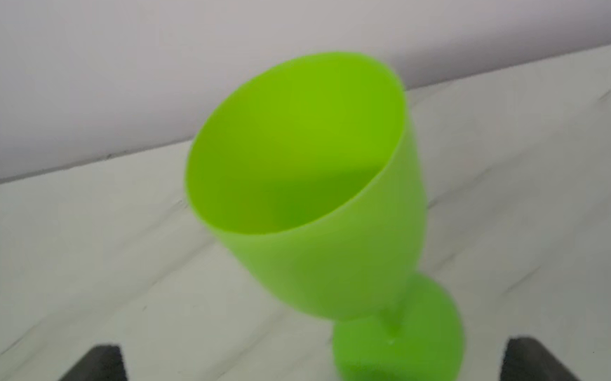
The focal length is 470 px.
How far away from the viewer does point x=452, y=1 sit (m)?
Depth: 0.351 m.
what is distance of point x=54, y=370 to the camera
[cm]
The depth is 36.5 cm.
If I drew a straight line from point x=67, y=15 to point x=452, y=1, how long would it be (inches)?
About 12.8 in, straight-line.
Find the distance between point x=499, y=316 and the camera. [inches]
Somewhere near 10.8 in.
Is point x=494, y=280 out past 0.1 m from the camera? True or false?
true
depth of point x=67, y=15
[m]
Point x=67, y=15 sits about 0.391 m away.
